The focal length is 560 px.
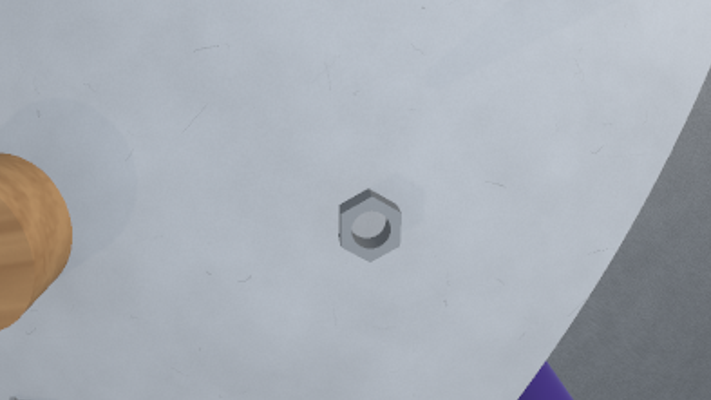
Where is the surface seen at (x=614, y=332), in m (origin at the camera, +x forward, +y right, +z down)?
(1.021, 0.523, 0.258)

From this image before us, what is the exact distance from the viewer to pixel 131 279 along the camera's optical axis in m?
0.185

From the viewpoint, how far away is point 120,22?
16.1 centimetres

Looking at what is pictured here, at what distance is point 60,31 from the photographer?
159mm

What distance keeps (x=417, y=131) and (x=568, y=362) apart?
1.001 meters

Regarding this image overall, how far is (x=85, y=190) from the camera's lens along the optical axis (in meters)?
0.175

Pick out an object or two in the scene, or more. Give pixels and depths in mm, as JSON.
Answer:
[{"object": "nut", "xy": [377, 241], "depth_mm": 184}]

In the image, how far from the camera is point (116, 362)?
0.637 ft

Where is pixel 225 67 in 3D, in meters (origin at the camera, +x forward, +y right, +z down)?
(0.169, -0.040, -0.042)

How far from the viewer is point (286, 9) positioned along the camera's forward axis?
0.545ft

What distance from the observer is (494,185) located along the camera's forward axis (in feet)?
0.619

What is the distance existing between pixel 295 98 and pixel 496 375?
0.431 feet

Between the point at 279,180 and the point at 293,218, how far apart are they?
0.045ft

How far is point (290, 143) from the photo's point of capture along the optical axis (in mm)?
178
